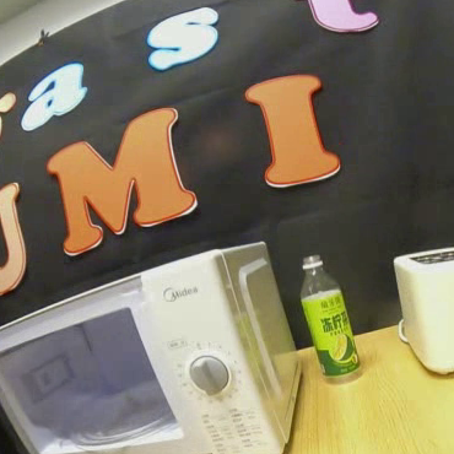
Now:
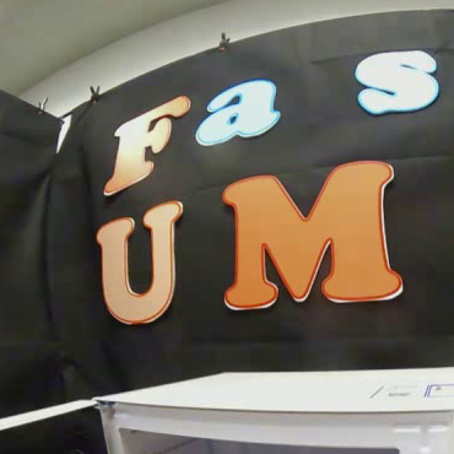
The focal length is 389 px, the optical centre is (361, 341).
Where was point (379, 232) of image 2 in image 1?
[171, 162]
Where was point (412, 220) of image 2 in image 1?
[200, 147]
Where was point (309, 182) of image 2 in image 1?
[112, 137]
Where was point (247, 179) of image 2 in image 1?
[64, 149]
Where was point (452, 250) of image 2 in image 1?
[236, 164]
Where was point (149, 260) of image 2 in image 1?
[1, 237]
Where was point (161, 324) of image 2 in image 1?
[23, 287]
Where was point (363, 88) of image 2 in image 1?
[154, 51]
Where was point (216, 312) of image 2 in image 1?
[61, 262]
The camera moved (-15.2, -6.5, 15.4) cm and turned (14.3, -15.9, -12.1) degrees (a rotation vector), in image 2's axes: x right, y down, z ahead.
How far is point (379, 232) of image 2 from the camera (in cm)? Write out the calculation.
Match in image 1: (171, 162)
Lens distortion: too large to triangulate
Estimated depth ≈ 69.7 cm
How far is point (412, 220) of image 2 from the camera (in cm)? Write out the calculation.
Match in image 1: (200, 147)
Lens distortion: too large to triangulate
Estimated depth ≈ 68.5 cm
